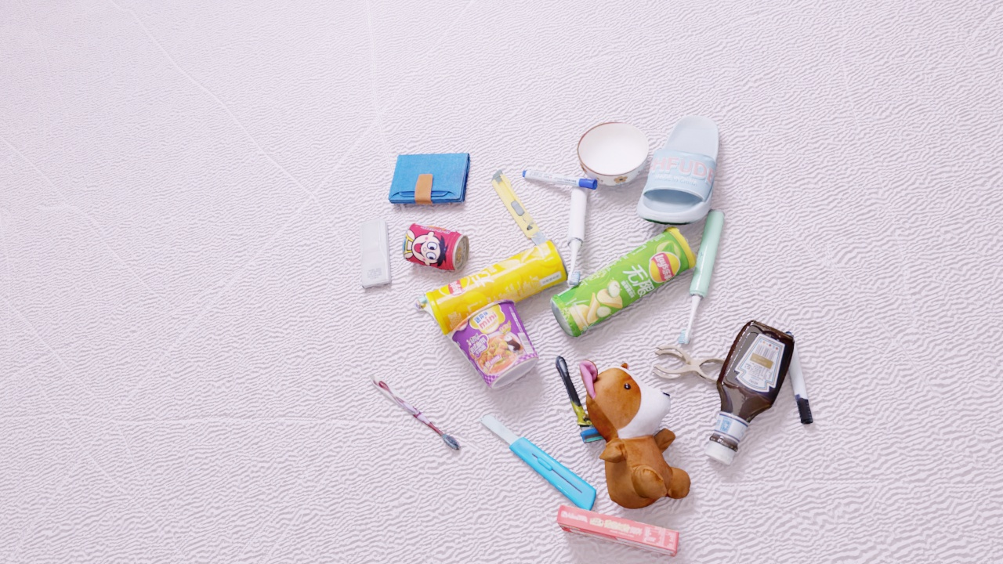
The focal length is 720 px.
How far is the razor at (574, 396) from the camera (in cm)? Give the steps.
Opposite edges: (555, 358), (595, 441)
Physical size across the view ~ 13.4 cm
Apparent size = sqrt((595 - 555)**2 + (441 - 358)**2) = 92 px
Depth = focal length * physical size / apparent size = 720 * 13.4 / 92 = 104.9 cm
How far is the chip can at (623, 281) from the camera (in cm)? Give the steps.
Opposite edges: (557, 321), (688, 243)
Physical size across the view ~ 22.7 cm
Apparent size = sqrt((688 - 557)**2 + (321 - 243)**2) = 152 px
Depth = focal length * physical size / apparent size = 720 * 22.7 / 152 = 107.5 cm
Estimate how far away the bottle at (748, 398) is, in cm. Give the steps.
Opposite edges: (773, 327), (713, 459)
Physical size across the view ~ 19.7 cm
Apparent size = sqrt((773 - 713)**2 + (459 - 327)**2) = 145 px
Depth = focal length * physical size / apparent size = 720 * 19.7 / 145 = 97.8 cm
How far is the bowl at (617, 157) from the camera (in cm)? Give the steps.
Opposite edges: (577, 150), (649, 150)
Physical size across the view ~ 11.7 cm
Apparent size = 649 - 577 = 72 px
Depth = focal length * physical size / apparent size = 720 * 11.7 / 72 = 117.0 cm
